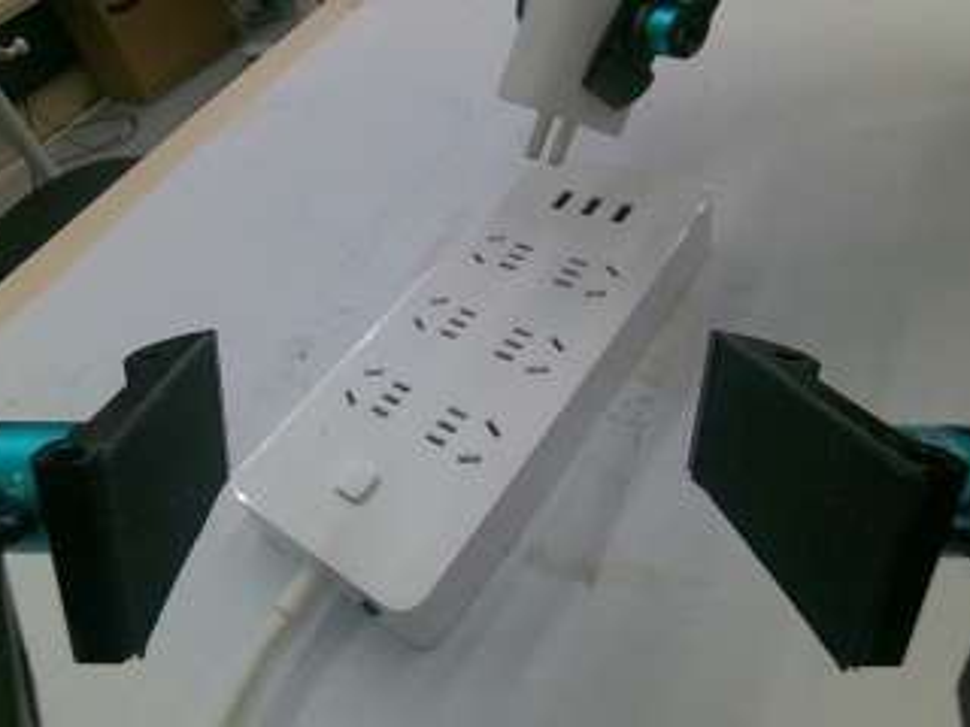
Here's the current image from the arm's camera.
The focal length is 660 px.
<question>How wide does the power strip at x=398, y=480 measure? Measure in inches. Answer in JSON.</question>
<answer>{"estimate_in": 3.6}</answer>
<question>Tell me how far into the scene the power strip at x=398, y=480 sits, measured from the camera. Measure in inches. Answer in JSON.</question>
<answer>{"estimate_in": 8.4}</answer>
